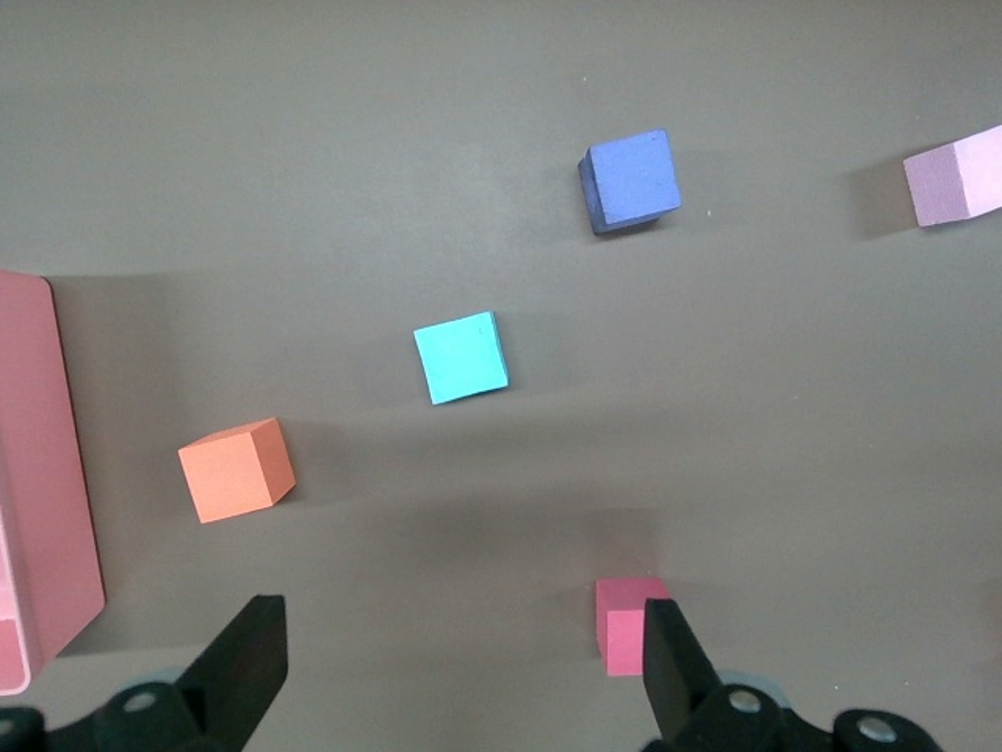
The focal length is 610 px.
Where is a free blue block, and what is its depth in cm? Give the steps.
Pixel: (628, 173)
Edge pixels: (585, 192), (673, 170)
Span in the image = sqrt((673 - 585)^2 + (192 - 170)^2) = 91 px
Real span: about 6.8 cm
Distance from the camera = focal length * real span / span in the image = 610 * 6.8 / 91 = 45.6 cm
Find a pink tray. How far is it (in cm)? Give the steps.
Pixel: (50, 572)
Edge pixels: (52, 298), (52, 657)
Span in the image = 657 - 298 = 359 px
Real span: about 29.2 cm
Distance from the camera = focal length * real span / span in the image = 610 * 29.2 / 359 = 49.6 cm
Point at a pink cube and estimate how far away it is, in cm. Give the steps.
Pixel: (620, 599)
Edge pixels: (633, 578), (633, 674)
Span in the image = 674 - 578 = 96 px
Real span: about 7.9 cm
Distance from the camera = focal length * real span / span in the image = 610 * 7.9 / 96 = 50.2 cm
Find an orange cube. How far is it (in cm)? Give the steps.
Pixel: (238, 469)
Edge pixels: (189, 485), (287, 457)
Span in the image = sqrt((287 - 189)^2 + (485 - 457)^2) = 102 px
Real span: about 7.9 cm
Distance from the camera = focal length * real span / span in the image = 610 * 7.9 / 102 = 47.2 cm
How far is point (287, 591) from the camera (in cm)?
55.5
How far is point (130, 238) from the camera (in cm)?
51.0
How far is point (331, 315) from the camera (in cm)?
52.2
